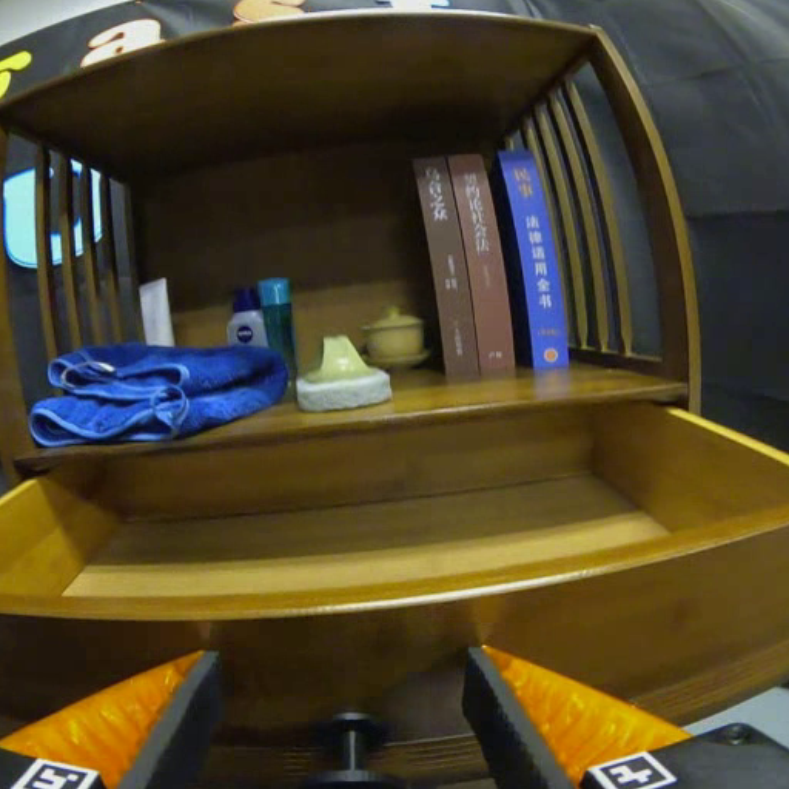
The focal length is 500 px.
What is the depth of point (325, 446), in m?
0.457
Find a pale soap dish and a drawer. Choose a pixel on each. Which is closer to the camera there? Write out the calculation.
Pale soap dish: at (342, 376), depth ≈ 37.7 cm
Drawer: at (349, 607), depth ≈ 13.5 cm
Compare the depths: 13.5 < 37.7
Closer: drawer
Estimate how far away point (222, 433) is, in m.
0.342
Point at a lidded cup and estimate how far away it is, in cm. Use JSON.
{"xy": [396, 336], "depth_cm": 55.2}
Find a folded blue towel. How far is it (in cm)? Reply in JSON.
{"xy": [157, 392], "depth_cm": 35.5}
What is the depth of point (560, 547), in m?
0.346
